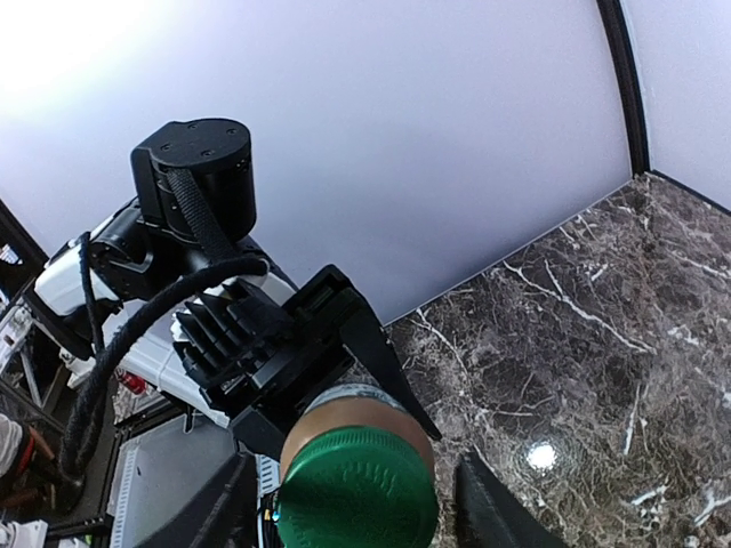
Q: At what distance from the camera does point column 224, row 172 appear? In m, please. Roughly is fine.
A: 0.19 m from the camera.
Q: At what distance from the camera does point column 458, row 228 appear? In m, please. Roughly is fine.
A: 0.62 m from the camera.
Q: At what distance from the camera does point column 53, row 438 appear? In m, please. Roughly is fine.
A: 2.35 m from the camera.
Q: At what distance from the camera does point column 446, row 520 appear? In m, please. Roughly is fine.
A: 0.36 m from the camera.
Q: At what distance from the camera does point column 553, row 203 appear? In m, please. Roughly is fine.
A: 0.63 m from the camera.
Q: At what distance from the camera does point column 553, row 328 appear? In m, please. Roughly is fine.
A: 0.47 m from the camera.
